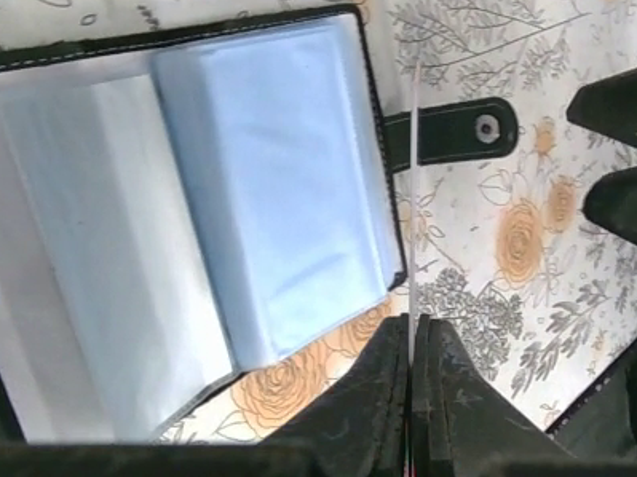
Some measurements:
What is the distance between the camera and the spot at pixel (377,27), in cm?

25.1

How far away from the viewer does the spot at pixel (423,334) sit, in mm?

127

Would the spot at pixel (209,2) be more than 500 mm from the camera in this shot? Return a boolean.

False

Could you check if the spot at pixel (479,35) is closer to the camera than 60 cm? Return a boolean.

True

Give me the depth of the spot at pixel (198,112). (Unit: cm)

19.3

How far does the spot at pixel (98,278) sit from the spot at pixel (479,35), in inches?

7.4

